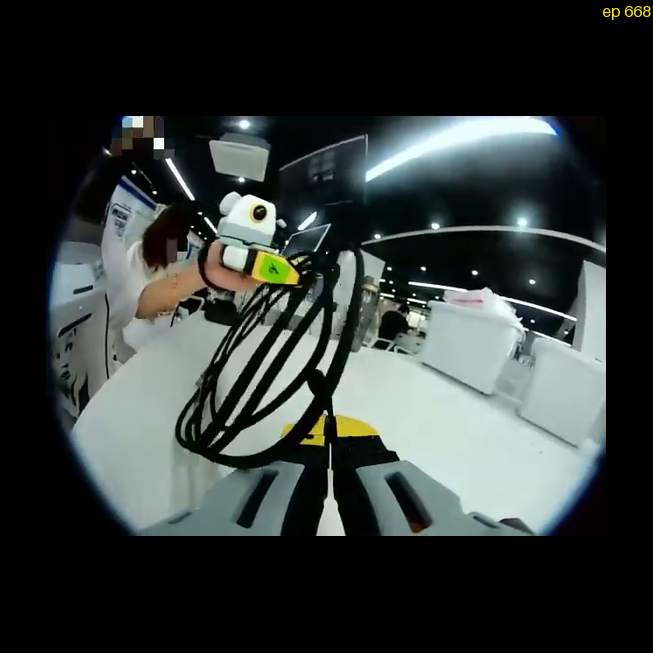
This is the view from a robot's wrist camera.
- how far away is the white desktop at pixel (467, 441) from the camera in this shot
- 0.181 metres.
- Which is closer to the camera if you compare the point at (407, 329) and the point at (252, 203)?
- The point at (252, 203).
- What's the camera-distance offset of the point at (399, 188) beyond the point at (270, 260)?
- 2.019 metres.
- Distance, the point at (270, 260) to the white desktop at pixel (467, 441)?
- 0.340 metres.
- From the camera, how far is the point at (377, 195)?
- 2.563 metres.
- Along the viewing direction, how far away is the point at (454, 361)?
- 0.581 metres.
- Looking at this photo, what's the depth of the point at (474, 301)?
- 0.546 metres.
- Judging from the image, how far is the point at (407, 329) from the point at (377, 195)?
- 2.379 metres.
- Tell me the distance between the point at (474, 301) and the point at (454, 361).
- 0.238 metres.
